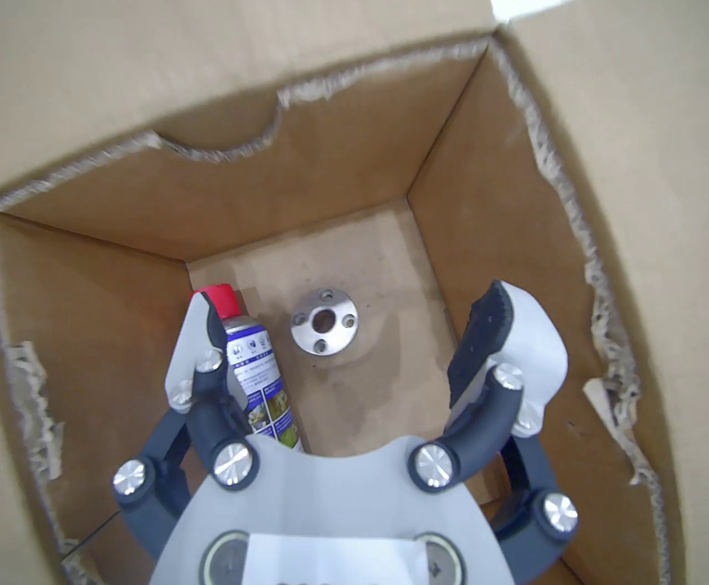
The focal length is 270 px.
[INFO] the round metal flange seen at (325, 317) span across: 5.9 cm.
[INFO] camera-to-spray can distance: 18.0 cm.
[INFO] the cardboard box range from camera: 19.1 cm.
